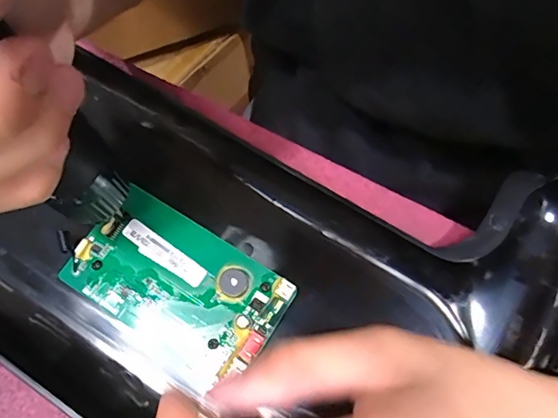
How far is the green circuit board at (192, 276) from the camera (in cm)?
23.2
